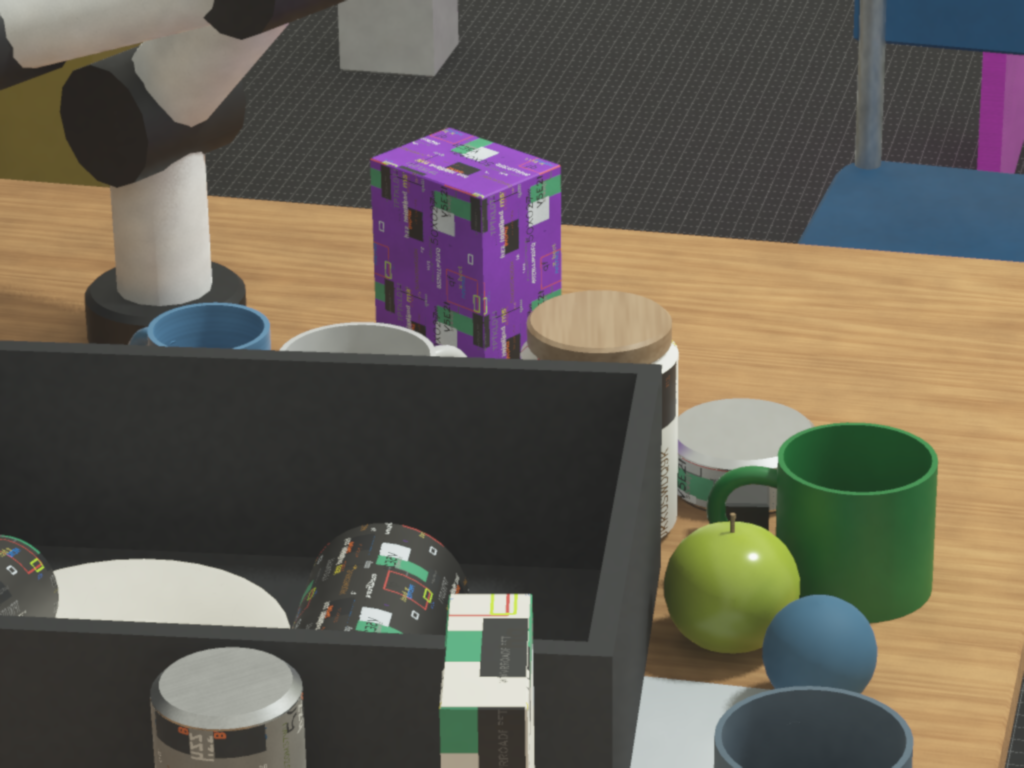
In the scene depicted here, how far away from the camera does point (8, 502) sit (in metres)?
1.803

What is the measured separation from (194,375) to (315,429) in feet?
0.229

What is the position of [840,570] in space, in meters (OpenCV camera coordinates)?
(0.169, 0.096, 1.719)

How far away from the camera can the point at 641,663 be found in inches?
65.39

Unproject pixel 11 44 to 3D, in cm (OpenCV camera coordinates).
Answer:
(-28.3, -19.2, 188.8)

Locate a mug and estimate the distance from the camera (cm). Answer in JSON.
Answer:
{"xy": [852, 529], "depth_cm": 170.7}

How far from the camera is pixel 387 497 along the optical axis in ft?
5.825

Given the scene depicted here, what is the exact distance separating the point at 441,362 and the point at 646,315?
0.118 meters

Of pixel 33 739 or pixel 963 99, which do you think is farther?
pixel 963 99

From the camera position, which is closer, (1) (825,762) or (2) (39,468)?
(1) (825,762)

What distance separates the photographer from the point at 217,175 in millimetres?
4809

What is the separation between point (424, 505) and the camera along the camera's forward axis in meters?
1.775

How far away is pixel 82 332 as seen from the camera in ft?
6.786

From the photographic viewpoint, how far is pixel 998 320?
6.778 feet

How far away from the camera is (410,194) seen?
1.869 meters

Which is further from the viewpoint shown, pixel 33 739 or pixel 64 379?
pixel 64 379

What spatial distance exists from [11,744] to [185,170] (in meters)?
0.549

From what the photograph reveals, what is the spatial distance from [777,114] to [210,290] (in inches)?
119.48
